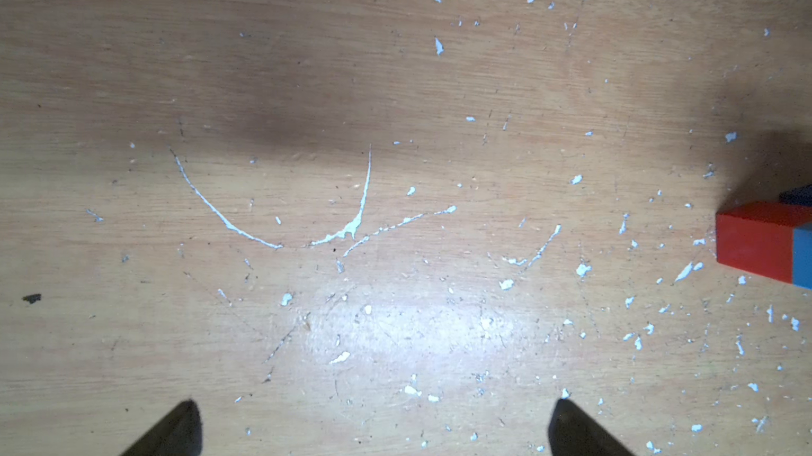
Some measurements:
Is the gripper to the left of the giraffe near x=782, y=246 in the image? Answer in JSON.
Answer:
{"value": true}
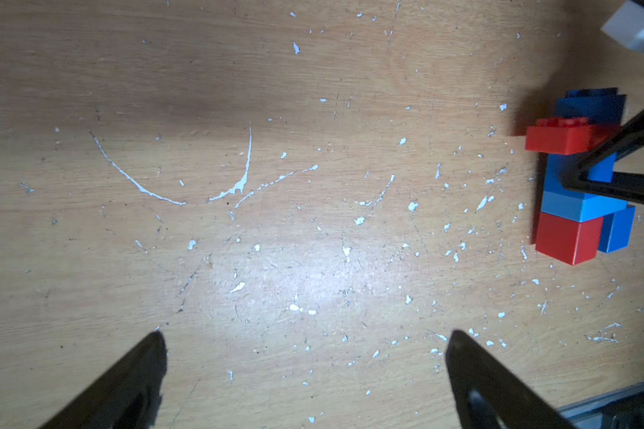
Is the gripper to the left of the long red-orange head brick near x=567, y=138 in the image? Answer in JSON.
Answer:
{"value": true}
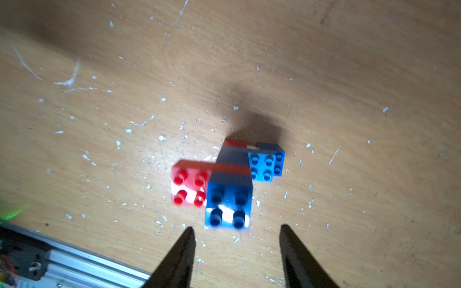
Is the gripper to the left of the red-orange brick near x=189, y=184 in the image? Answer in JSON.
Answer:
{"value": false}
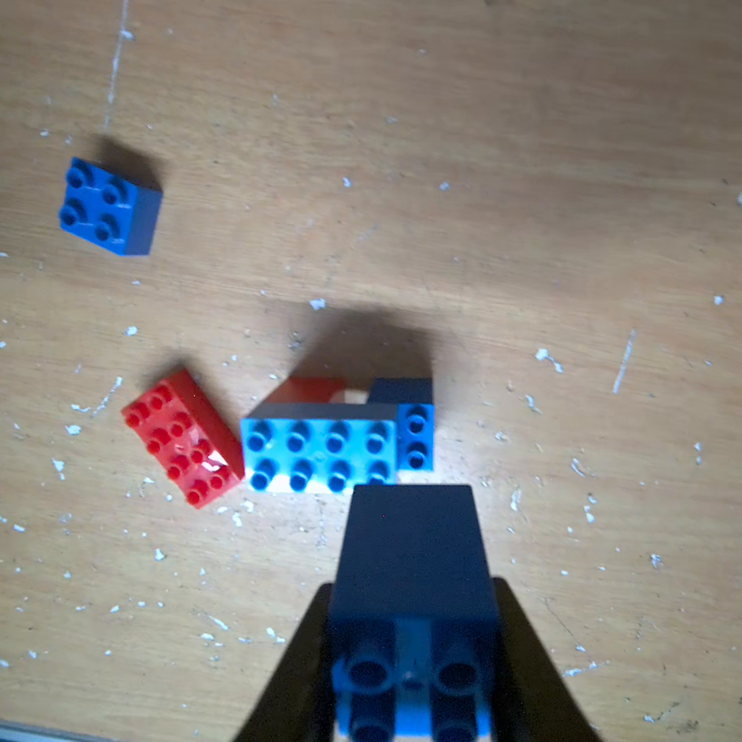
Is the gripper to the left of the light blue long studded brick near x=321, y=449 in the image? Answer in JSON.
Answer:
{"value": false}
